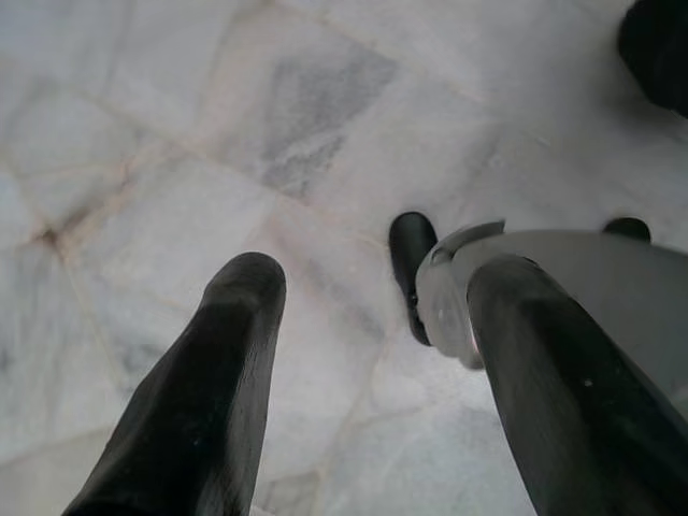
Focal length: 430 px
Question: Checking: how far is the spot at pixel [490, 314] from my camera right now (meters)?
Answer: 0.091 meters

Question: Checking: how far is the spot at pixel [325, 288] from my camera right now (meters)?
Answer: 0.622 meters

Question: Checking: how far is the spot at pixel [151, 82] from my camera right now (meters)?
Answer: 0.611 meters

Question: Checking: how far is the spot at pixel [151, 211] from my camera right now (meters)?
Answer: 0.627 meters

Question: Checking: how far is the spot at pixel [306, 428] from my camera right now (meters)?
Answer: 0.637 meters

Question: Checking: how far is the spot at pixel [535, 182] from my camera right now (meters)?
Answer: 0.601 meters

